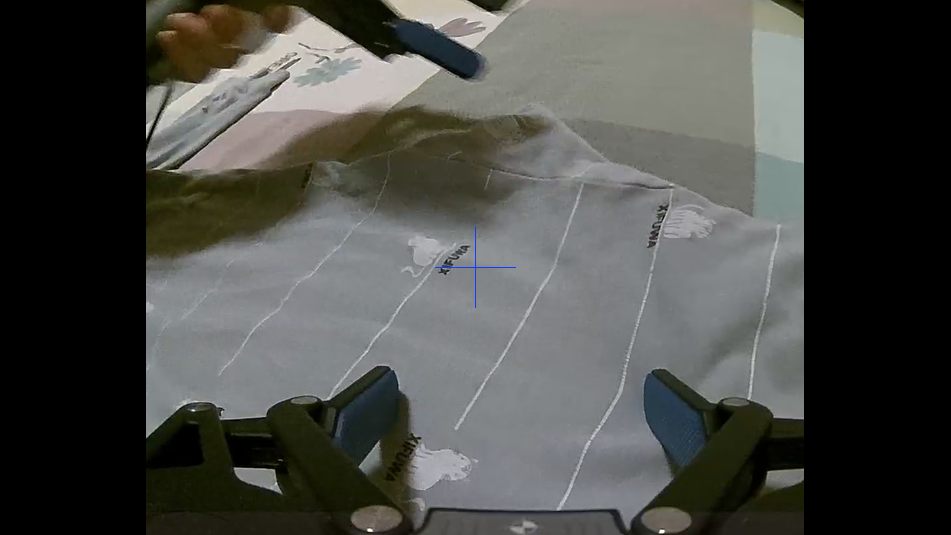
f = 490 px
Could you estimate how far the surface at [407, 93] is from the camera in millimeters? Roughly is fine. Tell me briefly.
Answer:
352 millimeters or so.
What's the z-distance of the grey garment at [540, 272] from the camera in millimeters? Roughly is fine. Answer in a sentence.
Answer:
It's 189 millimeters away.
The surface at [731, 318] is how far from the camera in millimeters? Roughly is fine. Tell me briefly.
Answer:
Somewhere near 154 millimeters.
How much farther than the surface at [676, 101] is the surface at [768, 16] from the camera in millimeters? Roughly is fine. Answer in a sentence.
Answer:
My estimate is 116 millimeters.
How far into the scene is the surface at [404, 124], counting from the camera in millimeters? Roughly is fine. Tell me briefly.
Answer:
312 millimeters from the camera.
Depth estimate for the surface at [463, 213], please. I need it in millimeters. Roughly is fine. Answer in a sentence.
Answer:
I'd estimate 223 millimeters.
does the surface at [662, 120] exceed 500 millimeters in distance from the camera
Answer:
No
